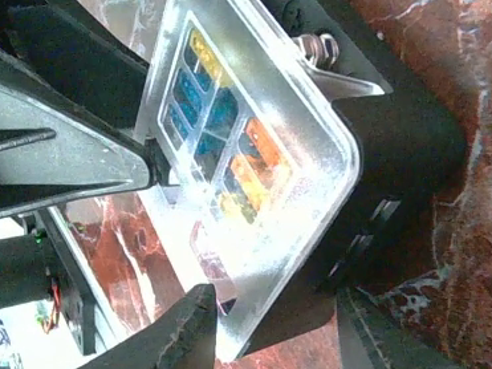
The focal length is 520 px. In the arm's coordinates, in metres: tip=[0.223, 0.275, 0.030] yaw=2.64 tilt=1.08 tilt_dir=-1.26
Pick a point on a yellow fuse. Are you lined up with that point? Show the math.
Yellow fuse: pixel (206, 55)
Where the gripper would land if it went straight down: (262, 295)
Offset right in the image ≈ -0.007 m
Offset up in the image ≈ 0.066 m
Image right, in the arm's axes = (cos(yaw), sin(yaw)) = (cos(2.64), sin(2.64)) = (-0.877, 0.481)
Image up, in the arm's axes = (-sin(yaw), cos(yaw)) = (-0.481, -0.877)
Move = offset right × image right + offset up × image up = -0.007 × (-0.877, 0.481) + 0.066 × (-0.481, -0.877) = (-0.026, -0.061) m
Target = tip + move = (0.223, 0.275) + (-0.026, -0.061) = (0.197, 0.214) m
Length of the move = √((-0.026)² + (-0.061)²) = 0.066 m
Lined up (within 0.02 m)? 0.066 ≥ 0.02, so no
